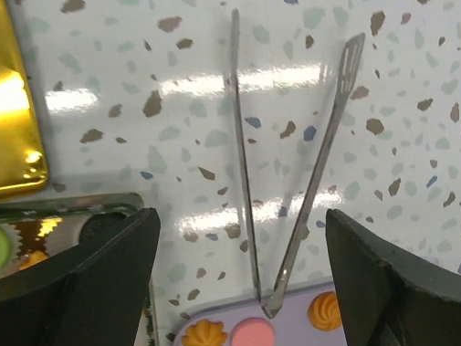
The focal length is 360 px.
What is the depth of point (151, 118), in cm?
31.2
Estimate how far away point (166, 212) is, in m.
0.33
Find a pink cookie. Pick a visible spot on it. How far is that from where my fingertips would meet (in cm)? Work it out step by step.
Where the fingertips would meet: pixel (240, 215), depth ≈ 14.8 cm
Pink cookie: pixel (253, 335), depth ≈ 35.4 cm
Forward = object depth − fingertip depth = 35.4 − 14.8 = 20.6 cm
Right of the fingertips ≈ 0.1 cm
Down from the fingertips ≈ 15.5 cm
Total distance = √(forward² + right² + down²) = √(20.6² + 0.1² + 15.5²) = 25.8 cm
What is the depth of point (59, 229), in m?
0.29
